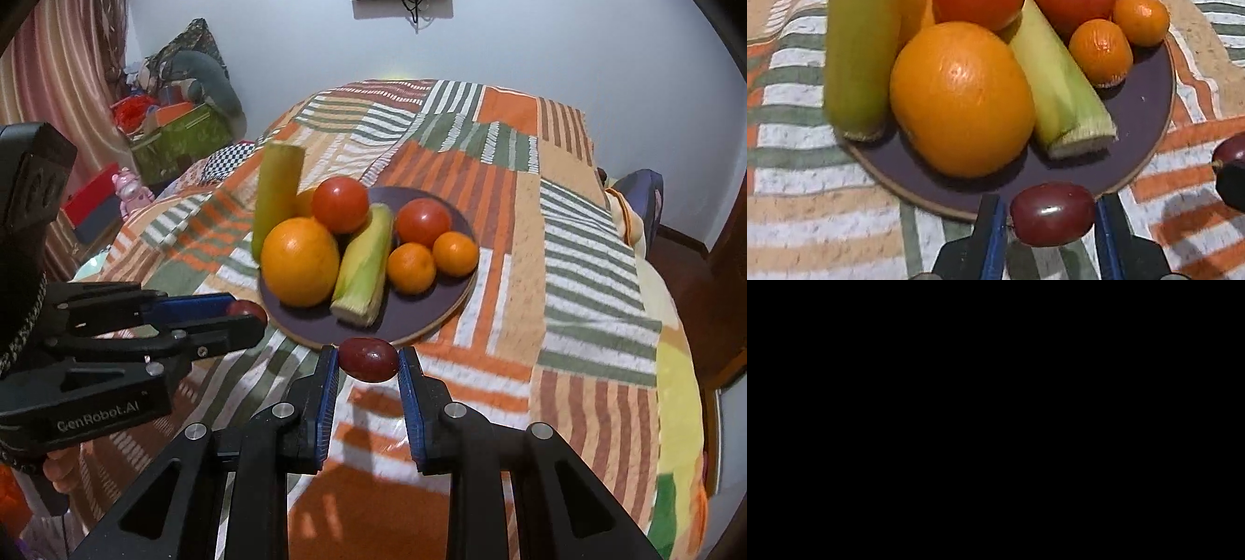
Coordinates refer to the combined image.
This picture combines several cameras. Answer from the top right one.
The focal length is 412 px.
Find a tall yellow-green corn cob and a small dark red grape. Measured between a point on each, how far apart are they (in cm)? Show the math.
Tall yellow-green corn cob: pixel (868, 5), depth ≈ 14.4 cm
Small dark red grape: pixel (1052, 213), depth ≈ 11.8 cm
Difference in the image plane ≈ 10.0 cm
Depth difference = 14.4 − 11.8 = 2.6 cm
Total distance = √(difference in the image plane² + depth difference²) = √(10.0² + 2.6²) = 10.3 cm
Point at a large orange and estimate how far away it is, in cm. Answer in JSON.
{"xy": [962, 99], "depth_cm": 15.0}
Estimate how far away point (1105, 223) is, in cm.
10.6
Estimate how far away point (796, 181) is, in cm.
16.8
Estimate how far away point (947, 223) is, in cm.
17.2
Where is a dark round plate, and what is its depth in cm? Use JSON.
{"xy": [1138, 106], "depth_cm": 22.1}
